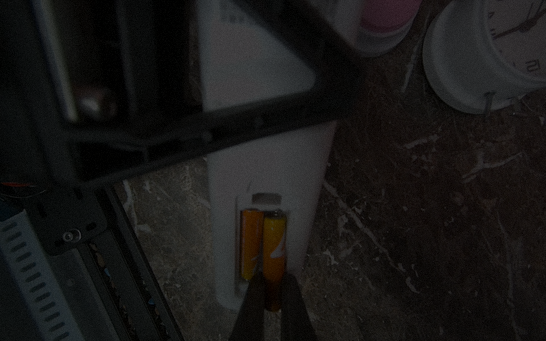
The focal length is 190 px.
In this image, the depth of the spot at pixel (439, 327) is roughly twenty-one centimetres.
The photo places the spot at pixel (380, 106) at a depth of twenty-one centimetres.
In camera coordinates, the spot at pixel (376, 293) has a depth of twenty-one centimetres.
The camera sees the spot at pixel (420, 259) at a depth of twenty-one centimetres.
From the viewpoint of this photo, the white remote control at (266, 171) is seven centimetres away.
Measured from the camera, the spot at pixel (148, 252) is twenty centimetres away.
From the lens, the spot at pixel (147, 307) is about twenty-one centimetres away.
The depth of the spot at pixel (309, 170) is seven centimetres.
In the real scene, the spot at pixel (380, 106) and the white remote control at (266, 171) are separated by nineteen centimetres, point to point.
